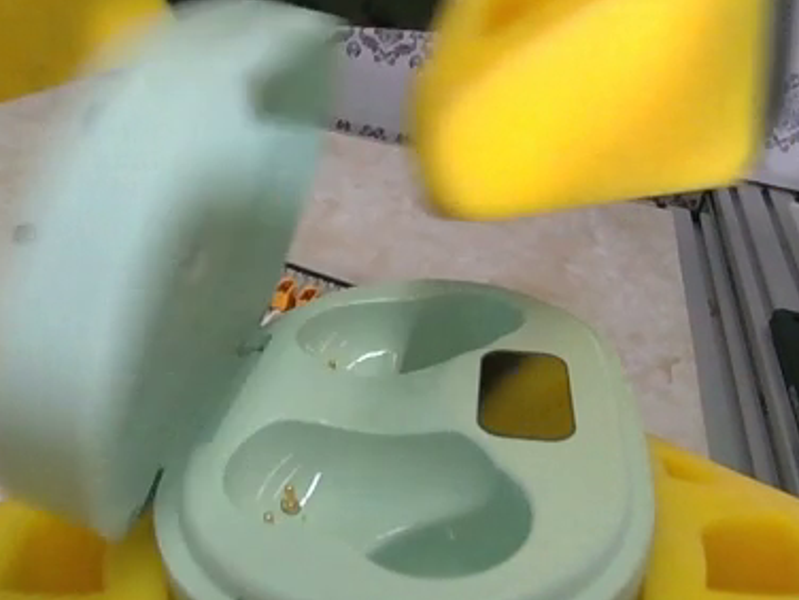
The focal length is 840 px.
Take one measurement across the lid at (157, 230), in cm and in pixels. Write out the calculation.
Actual size ≈ 4.5 cm
Endpoints: (51, 511), (245, 0)
Apparent size = √((245 − 51)² + (511 − 0)²) = 547 px
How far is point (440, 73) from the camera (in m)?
0.07
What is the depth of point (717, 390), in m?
0.51
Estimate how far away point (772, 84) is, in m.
0.09
